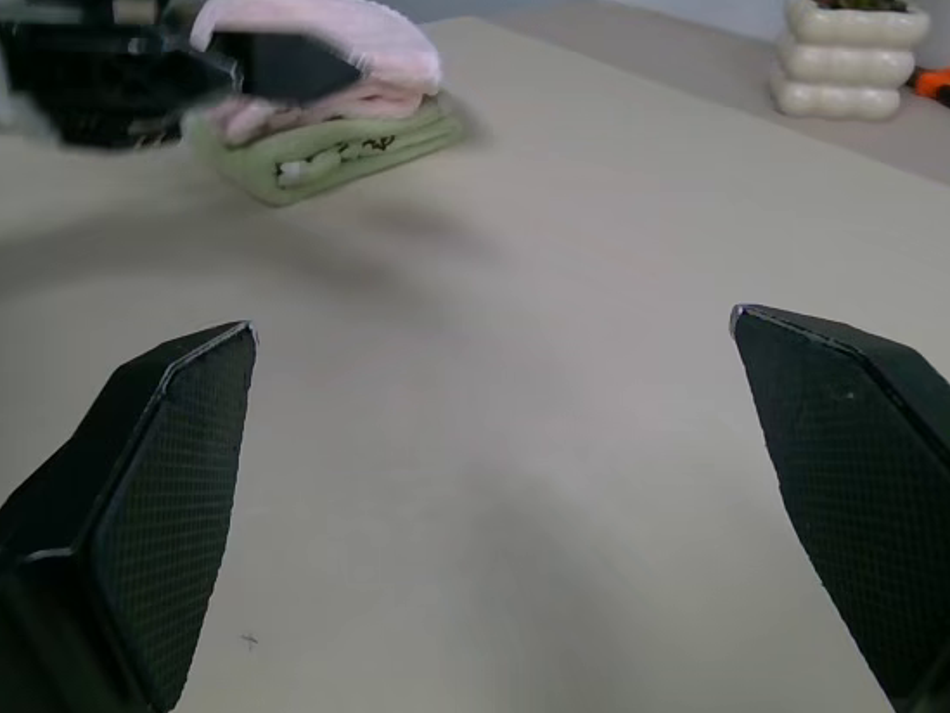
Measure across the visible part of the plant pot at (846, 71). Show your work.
Physical size ≈ 7.8 cm
Opposite edges: (840, 118), (856, 10)
Size in the image = √((856 - 840)² + (118 - 10)²) = 109 px
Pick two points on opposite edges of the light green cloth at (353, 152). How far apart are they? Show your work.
Physical size ≈ 16.2 cm
Opposite edges: (210, 163), (445, 146)
Size in the image = √((445 - 210)² + (163 - 146)²) = 236 px
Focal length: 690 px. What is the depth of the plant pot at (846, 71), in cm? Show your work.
Distance from the camera = focal length · physical size / size in the image = 690 · 7.8 / 109 = 49.4 cm
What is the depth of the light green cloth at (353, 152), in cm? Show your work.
Distance from the camera = focal length · physical size / size in the image = 690 · 16.2 / 236 = 47.4 cm
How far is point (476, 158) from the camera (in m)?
0.482
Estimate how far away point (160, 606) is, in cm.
6.6
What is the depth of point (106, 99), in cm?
22.8
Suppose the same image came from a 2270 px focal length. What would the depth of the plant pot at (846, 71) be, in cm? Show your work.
Distance from the camera = focal length · physical size / size in the image = 2270 · 7.8 / 109 = 162.4 cm
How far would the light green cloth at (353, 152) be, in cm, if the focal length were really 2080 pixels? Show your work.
Distance from the camera = focal length · physical size / size in the image = 2080 · 16.2 / 236 = 142.8 cm
